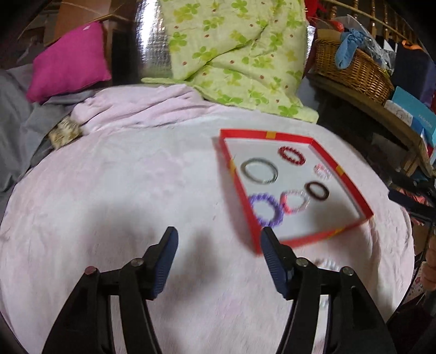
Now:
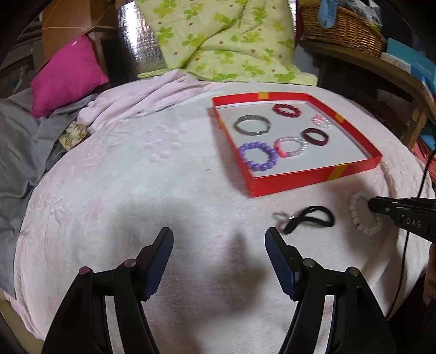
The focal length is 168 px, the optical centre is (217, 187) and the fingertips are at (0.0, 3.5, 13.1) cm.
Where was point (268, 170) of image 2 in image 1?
[275, 227]
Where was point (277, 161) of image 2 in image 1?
[283, 218]
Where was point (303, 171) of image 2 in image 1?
[306, 234]
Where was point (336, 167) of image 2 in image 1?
[335, 232]
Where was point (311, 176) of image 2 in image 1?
[313, 240]
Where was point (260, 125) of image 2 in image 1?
[268, 171]
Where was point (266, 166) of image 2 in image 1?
[273, 224]
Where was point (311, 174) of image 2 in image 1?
[314, 238]
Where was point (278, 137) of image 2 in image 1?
[284, 189]
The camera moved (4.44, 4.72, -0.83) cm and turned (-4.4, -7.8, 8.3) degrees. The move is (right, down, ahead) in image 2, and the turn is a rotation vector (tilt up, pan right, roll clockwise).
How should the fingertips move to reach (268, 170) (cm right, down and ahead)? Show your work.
Match in image 1: (275, 227)
Lens distortion: too large to triangulate
Depth ~ 21.0 cm
Right of the camera ~ 6.6 cm
Down from the camera ~ -2.2 cm
Offset = (right, down, depth) - fingertips = (6.6, -2.2, 21.0) - (0.0, 3.5, 13.1) = (6.6, -5.7, 7.9) cm
Would closing now pinch that exact spot? no
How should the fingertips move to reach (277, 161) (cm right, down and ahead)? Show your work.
Match in image 1: (283, 218)
Lens distortion: small
Without the rotation = (283, 218) rotated by (4.4, 7.8, -8.3) degrees = (313, 194)
Parallax in x = 313 - 277 = 36 px
Pixels from centre = 313 - 217 = 96 px
Depth = (focal length * move right - pixels from centre * move ahead) / parallax = (168 * 4.44 - 96 * (-0.83)) / 36 = (745.92 - (-79.68)) / 36 = 825.6 / 36 = 22.9 cm
Right of the camera ~ 8.6 cm
Down from the camera ~ -3.7 cm
Offset = (right, down, depth) - fingertips = (8.6, -3.7, 22.9) - (0.0, 3.5, 13.1) = (8.6, -7.2, 9.8) cm
Would closing now pinch that exact spot? no
